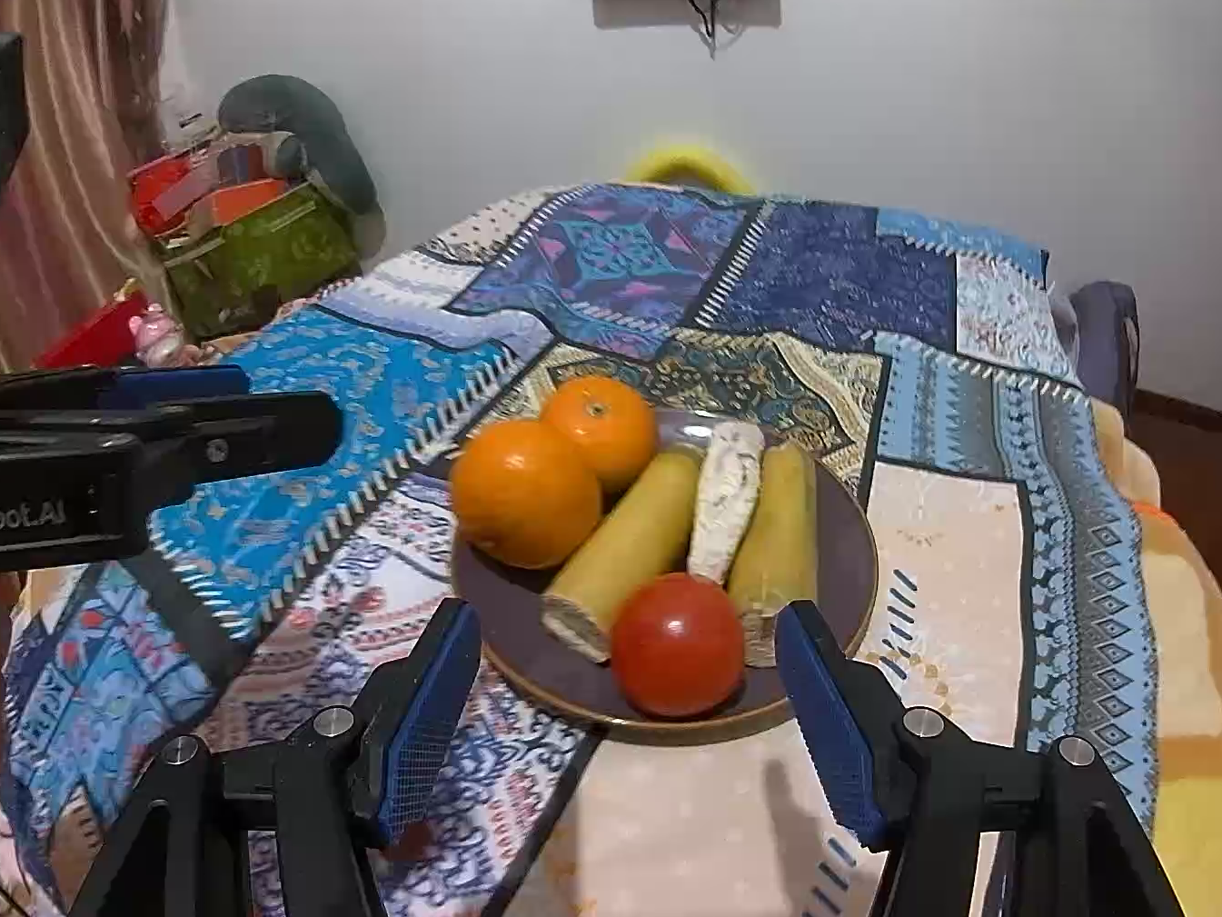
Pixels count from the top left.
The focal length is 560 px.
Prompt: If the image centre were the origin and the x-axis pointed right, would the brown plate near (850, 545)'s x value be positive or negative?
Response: Positive.

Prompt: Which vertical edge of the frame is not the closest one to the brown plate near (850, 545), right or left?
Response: Left.

